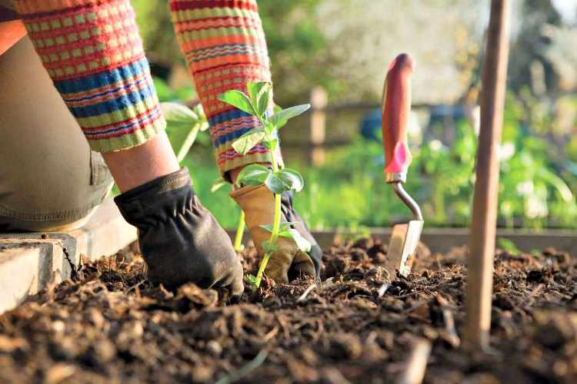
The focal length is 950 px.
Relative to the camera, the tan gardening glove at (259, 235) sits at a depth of 105.8 cm.
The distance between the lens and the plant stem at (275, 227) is 98.0 cm.
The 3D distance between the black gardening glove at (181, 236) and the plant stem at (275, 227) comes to 10.7 cm.
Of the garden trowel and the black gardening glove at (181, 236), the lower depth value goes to the black gardening glove.
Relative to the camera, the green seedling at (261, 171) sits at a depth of 95.5 cm.
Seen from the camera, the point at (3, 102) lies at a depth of 111.4 cm.
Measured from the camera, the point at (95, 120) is 90.2 cm away.
